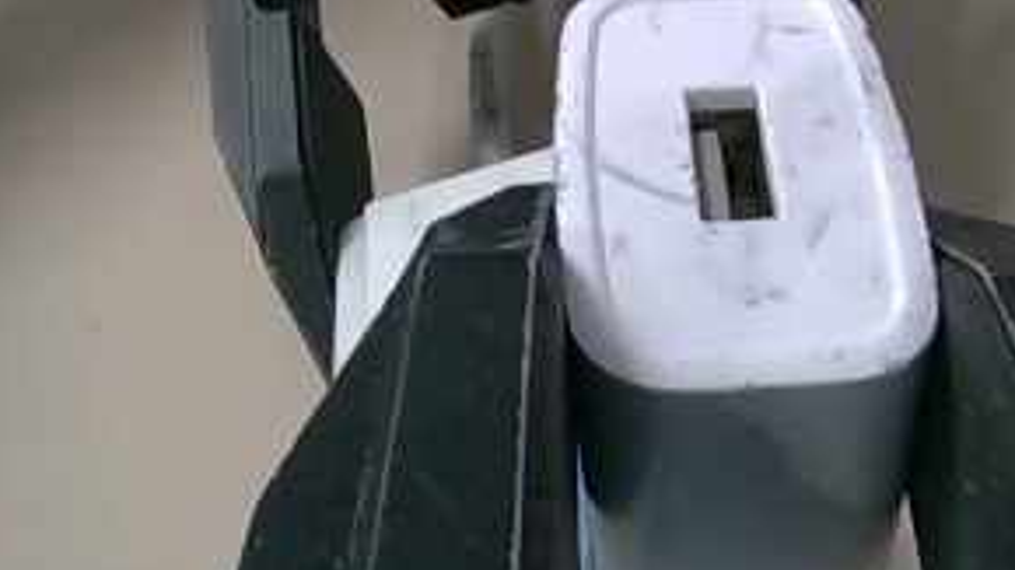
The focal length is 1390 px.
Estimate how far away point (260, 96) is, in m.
0.17
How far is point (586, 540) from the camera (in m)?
0.09
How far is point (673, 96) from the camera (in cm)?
9.4
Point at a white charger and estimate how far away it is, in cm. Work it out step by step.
Pixel: (726, 323)
Edges: (581, 365), (934, 340)
Span in pixels = √((934 - 581)² + (365 - 340)²) = 354 px
Actual span ≈ 2.0 cm
Depth = focal length × actual span / span in pixels = 1390 × 2.0 / 354 = 7.9 cm
